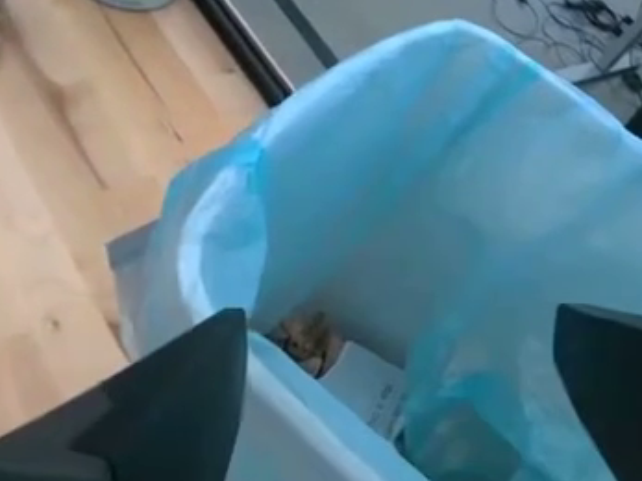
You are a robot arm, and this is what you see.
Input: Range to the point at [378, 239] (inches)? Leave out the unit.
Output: 11.2
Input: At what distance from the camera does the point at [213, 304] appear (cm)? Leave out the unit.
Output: 12.8
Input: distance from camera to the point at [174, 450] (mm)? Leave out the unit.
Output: 78
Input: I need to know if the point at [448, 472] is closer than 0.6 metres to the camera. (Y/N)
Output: Y.
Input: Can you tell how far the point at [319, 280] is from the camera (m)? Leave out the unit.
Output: 0.304
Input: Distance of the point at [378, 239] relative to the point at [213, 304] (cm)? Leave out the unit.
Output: 16.5
